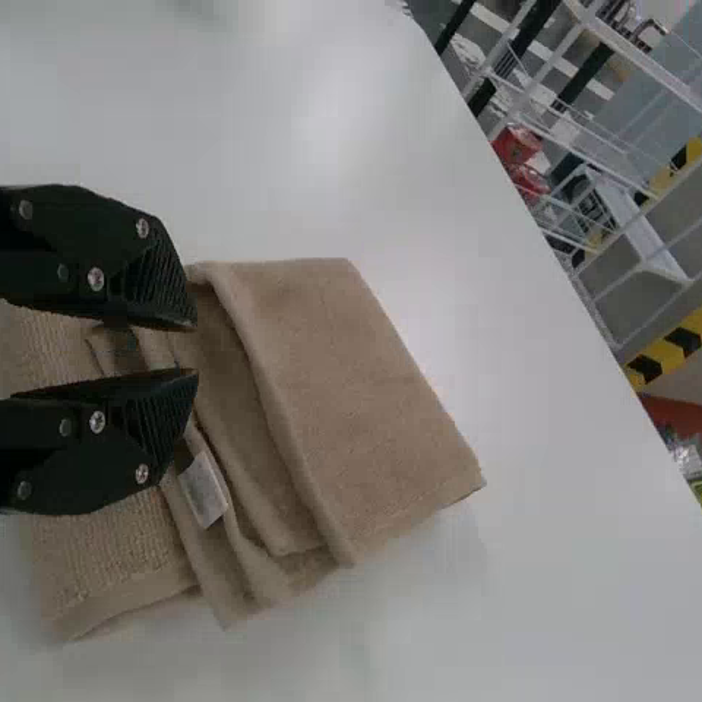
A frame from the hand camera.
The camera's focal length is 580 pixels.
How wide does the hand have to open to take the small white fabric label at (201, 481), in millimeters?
17
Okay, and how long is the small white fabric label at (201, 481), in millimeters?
28
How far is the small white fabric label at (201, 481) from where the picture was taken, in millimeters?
254
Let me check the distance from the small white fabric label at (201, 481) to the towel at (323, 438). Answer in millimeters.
61
